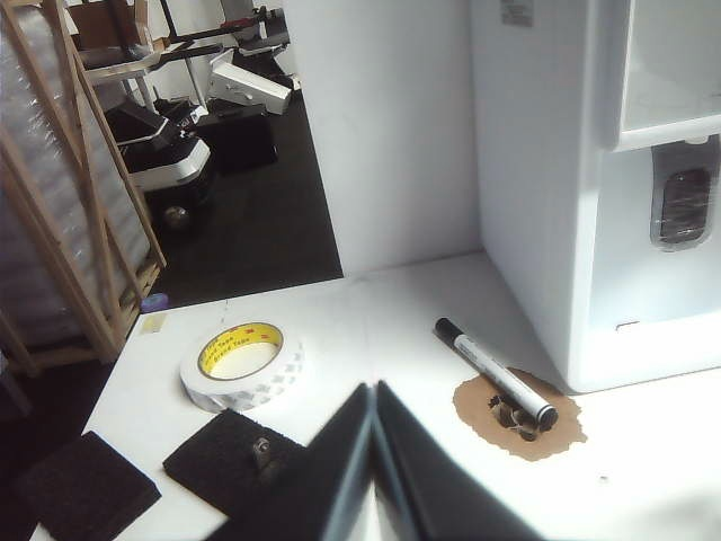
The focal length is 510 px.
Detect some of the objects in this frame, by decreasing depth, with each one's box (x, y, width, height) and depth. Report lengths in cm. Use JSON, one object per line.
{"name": "wooden crate", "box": [0, 0, 166, 375], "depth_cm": 160.4}
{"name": "white tape roll", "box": [180, 322, 124, 91], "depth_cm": 51.9}
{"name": "black foam square", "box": [15, 432, 145, 109], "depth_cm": 42.3}
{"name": "black foam square", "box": [163, 410, 142, 107], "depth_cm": 42.0}
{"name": "black and white marker", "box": [435, 318, 124, 114], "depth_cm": 40.5}
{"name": "white appliance", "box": [471, 0, 250, 392], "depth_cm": 31.1}

